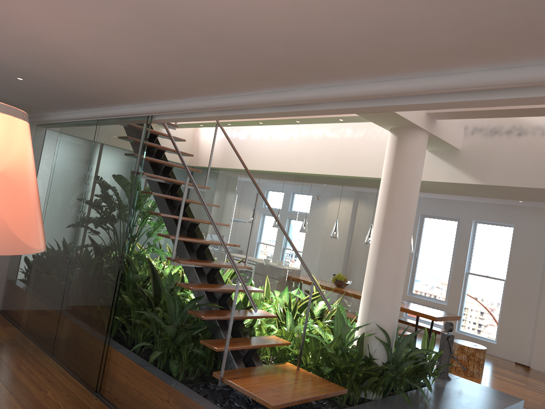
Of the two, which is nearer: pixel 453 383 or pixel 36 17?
pixel 36 17

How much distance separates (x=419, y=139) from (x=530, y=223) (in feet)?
18.1

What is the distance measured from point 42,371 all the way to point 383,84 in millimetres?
3693

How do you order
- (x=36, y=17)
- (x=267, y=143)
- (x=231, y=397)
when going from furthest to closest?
(x=267, y=143) → (x=231, y=397) → (x=36, y=17)

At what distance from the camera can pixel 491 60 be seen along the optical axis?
1.80 meters

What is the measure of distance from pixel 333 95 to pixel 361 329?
87.7 inches

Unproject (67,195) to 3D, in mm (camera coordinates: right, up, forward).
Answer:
(-2055, 88, 4728)

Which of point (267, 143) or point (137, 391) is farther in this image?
point (267, 143)

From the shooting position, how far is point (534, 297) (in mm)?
8023

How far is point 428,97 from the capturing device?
2202mm

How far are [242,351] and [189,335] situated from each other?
1.38 ft

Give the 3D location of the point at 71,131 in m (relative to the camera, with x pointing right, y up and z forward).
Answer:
(-2.10, 0.76, 4.91)

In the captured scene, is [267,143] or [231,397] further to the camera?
[267,143]

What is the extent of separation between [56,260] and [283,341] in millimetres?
2461

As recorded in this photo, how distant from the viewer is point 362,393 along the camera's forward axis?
3815 mm

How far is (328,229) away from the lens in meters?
5.51

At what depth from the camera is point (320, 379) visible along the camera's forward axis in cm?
346

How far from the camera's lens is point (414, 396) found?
399 centimetres

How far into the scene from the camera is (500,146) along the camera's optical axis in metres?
4.15

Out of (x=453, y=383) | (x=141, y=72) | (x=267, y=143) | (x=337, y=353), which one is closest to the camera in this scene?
(x=141, y=72)

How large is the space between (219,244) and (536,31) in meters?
3.10

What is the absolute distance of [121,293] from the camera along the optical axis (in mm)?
4665

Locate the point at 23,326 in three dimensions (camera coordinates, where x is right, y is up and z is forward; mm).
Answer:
(-2634, -1287, 4996)
